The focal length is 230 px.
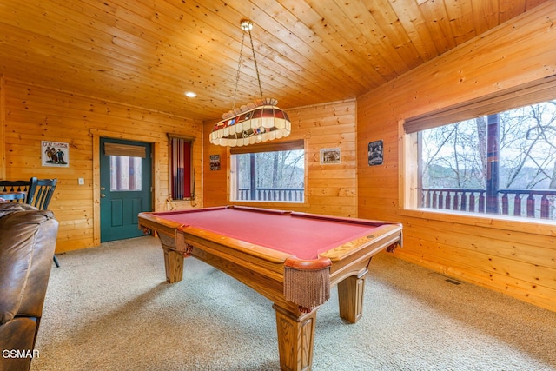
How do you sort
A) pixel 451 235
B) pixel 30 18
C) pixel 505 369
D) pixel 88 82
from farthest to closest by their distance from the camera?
pixel 88 82 → pixel 451 235 → pixel 30 18 → pixel 505 369

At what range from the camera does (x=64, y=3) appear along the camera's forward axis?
72.9 inches

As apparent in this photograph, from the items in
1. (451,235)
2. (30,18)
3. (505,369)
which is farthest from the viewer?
(451,235)

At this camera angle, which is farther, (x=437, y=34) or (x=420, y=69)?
(x=420, y=69)

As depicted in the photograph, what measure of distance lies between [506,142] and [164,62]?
13.7ft

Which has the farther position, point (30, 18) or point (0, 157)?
point (0, 157)

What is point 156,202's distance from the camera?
4562 millimetres

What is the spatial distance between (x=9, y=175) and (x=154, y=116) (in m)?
2.20

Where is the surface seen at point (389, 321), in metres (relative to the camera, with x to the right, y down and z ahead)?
(0.87, 1.06, 1.79)

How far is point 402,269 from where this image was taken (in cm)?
280

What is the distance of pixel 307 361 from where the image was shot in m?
1.27

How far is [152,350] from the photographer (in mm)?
1483

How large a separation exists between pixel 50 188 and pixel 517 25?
5.15 metres

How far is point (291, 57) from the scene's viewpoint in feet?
8.73

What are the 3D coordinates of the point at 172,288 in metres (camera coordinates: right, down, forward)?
(-1.08, 1.05, 2.36)

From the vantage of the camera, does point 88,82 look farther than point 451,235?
Yes

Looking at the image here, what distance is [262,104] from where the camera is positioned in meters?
1.90

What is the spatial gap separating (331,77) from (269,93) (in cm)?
103

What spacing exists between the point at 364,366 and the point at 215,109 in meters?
4.35

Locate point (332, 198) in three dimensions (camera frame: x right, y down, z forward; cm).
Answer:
(95, 23, 400)

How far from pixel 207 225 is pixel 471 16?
3.00 metres

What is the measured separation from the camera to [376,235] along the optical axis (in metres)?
1.50

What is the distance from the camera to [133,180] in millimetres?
4391
